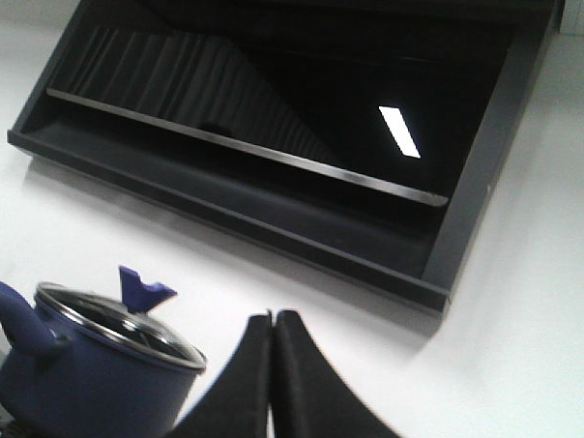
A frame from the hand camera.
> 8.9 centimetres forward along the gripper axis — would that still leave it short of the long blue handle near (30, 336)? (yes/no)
Yes.
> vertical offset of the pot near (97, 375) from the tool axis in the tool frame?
Down: 0.178 metres.
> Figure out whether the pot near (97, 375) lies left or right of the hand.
Left.
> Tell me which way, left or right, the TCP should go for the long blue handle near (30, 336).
Left.
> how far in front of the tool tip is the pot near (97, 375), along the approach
0.213 metres.
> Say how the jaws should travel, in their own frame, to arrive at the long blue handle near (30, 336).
Left: 0.185 metres, then down: 0.140 metres, then forward: 0.211 metres.
